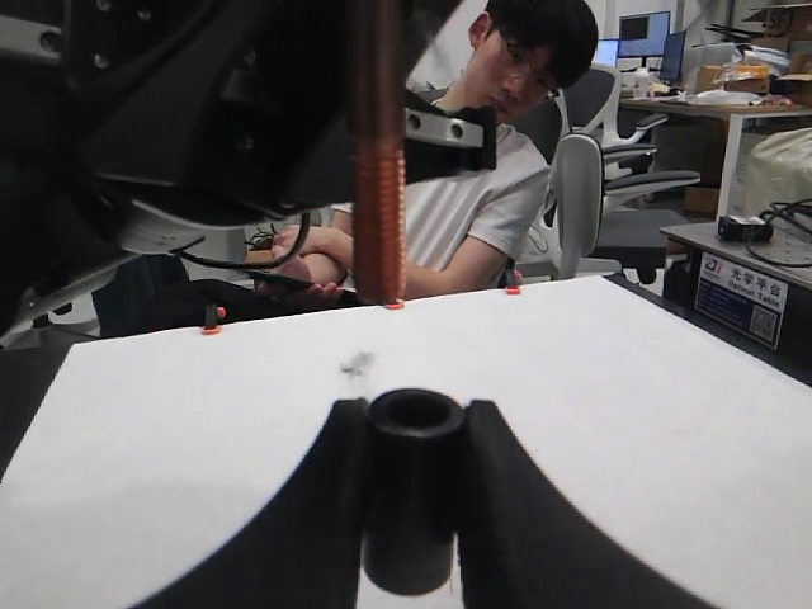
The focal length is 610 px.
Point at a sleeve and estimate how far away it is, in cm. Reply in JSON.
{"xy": [520, 203], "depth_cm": 98.7}
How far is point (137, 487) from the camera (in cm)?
40.0
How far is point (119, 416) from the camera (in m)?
0.485
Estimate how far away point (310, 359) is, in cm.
57.2
